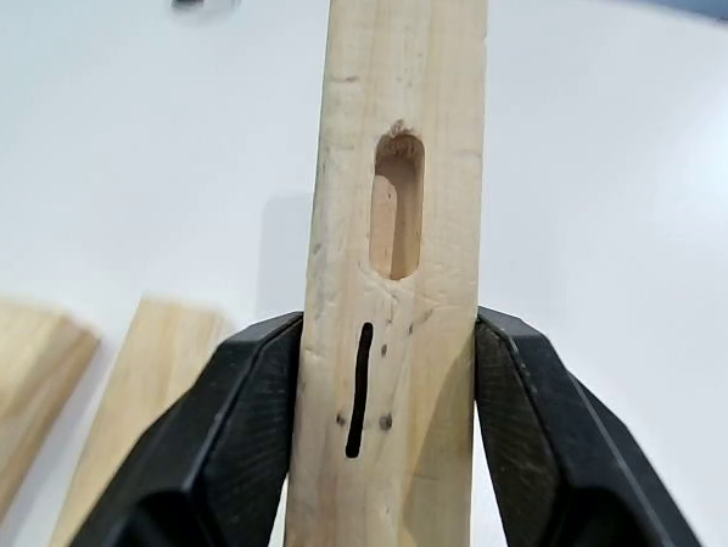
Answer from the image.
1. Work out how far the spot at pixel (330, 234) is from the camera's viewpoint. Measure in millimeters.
About 90 mm
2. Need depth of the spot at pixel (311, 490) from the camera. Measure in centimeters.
About 8 cm
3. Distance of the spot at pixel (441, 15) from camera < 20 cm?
Yes
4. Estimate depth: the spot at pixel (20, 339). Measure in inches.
About 6 in
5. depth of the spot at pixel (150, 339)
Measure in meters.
About 0.16 m
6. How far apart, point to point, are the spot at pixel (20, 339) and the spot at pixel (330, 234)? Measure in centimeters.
About 14 cm
